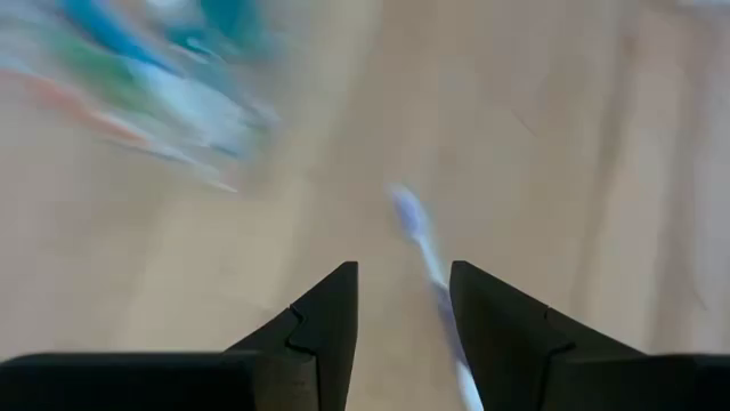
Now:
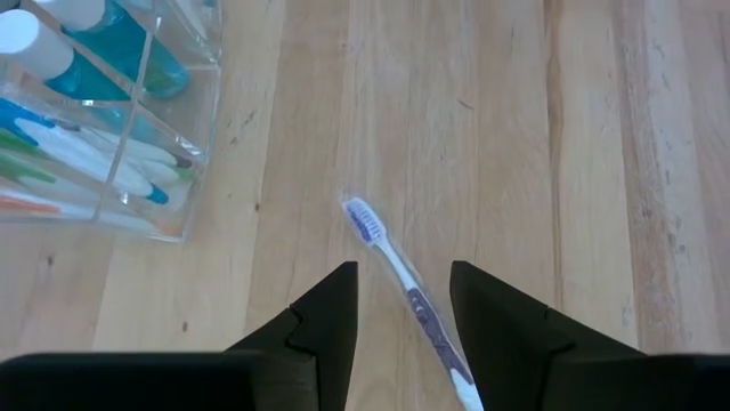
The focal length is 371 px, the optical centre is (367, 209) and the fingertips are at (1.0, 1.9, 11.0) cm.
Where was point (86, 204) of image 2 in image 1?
[171, 143]
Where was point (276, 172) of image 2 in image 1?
[340, 152]
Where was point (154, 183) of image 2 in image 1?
[229, 137]
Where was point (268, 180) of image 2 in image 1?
[331, 158]
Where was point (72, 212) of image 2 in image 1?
[158, 147]
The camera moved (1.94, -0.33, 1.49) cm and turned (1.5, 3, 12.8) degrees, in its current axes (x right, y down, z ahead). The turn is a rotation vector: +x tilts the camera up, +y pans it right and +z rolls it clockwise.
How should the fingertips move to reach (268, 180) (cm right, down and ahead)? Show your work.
Match in image 1: (331, 158)
Lens distortion: small
Without the rotation = (331, 158) rotated by (-1.5, -3, -12.8) degrees = (302, 179)
Parallax in x = 302 - 268 = 34 px
Pixels from centre = 302 - 367 = -65 px
Depth = (focal length × move right - pixels from centre × move ahead) / parallax = (371 × 1.94 - (-65) × 1.49) / 34 = (719.74 - (-96.85)) / 34 = 816.59 / 34 = 24.0 cm
Right of the camera = (x - centre x) × depth / focal length = (268 - 367) × 24.0 / 371 = -6.4 cm
Down from the camera = (y - centre y) × depth / focal length = (180 - 209) × 24.0 / 371 = -1.9 cm
From the fingertips = (right, down, depth) - fingertips = (-6.4, -1.9, 24.0) - (1.0, 1.9, 11.0) = (-7.4, -3.8, 13.0) cm
Would closing now pinch that exact spot? no
